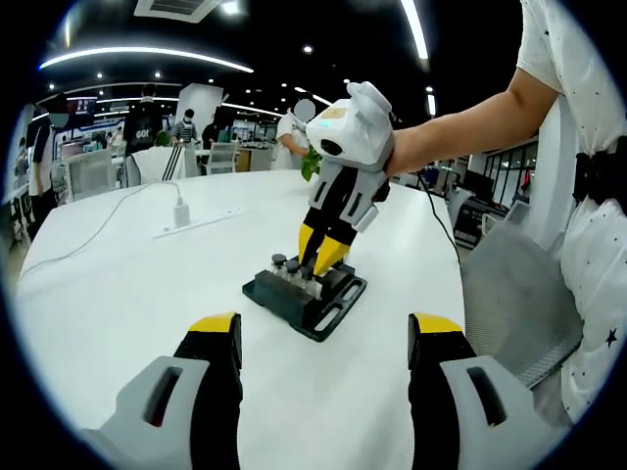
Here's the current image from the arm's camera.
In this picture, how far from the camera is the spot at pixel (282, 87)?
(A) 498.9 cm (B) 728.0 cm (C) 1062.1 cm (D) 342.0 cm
(A) 498.9 cm
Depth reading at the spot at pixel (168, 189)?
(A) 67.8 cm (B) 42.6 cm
(A) 67.8 cm
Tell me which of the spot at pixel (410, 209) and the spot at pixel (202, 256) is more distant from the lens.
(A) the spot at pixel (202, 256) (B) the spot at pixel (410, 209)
(B) the spot at pixel (410, 209)
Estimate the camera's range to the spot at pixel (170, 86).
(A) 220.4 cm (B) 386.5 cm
(B) 386.5 cm
